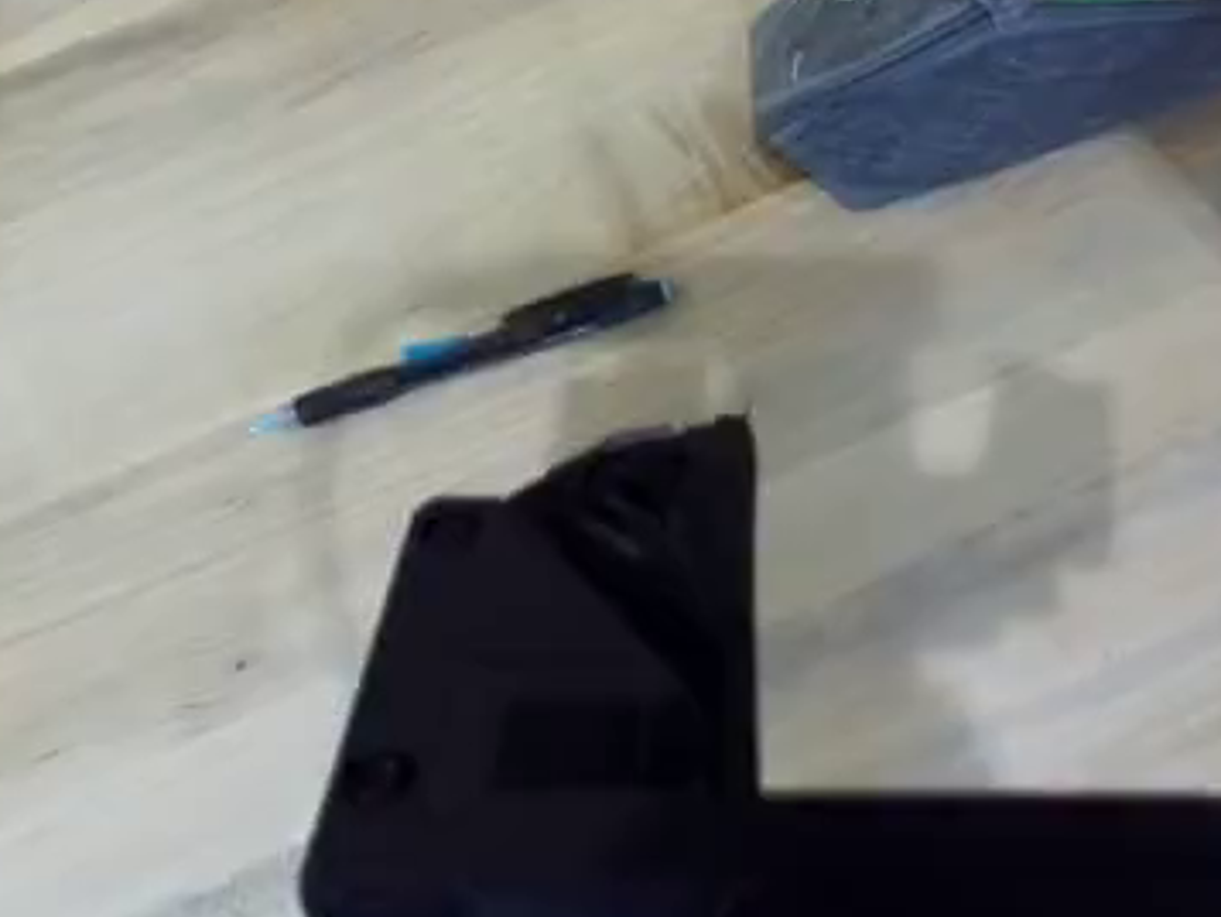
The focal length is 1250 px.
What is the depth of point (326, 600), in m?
0.421
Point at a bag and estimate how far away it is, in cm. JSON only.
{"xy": [942, 70], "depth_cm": 35.9}
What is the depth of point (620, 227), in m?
0.430
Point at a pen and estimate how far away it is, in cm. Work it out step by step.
Position in the image: (613, 299)
Edge pixels: (264, 416), (667, 283)
Span in the image = √((667 - 264)² + (416 - 283)²) = 424 px
Real span ≈ 14.3 cm
Depth = focal length · real span / span in the image = 1250 · 14.3 / 424 = 42.2 cm
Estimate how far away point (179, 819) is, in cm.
41.7
